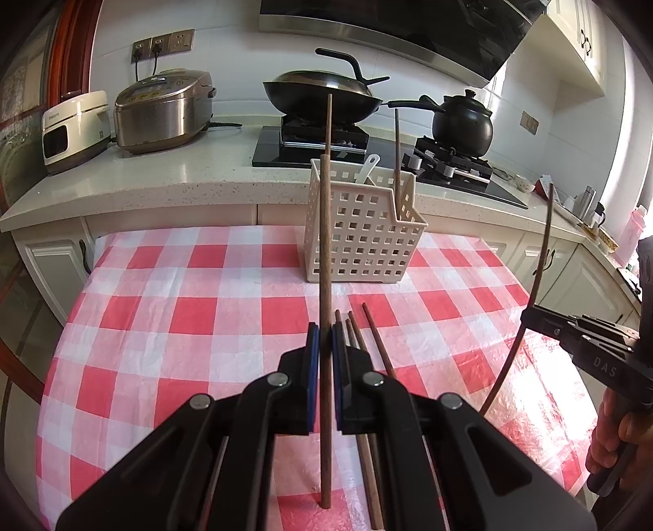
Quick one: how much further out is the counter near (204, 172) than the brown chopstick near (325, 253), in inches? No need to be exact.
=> 9 in
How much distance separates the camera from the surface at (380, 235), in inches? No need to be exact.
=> 12 in
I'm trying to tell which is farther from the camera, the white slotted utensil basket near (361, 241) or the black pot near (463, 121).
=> the black pot
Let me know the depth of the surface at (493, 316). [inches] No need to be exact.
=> 13 in
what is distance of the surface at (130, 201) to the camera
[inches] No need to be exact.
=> 13 in
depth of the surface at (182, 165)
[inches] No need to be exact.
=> 16 in
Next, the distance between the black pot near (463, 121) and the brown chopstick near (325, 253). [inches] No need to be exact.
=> 29 in
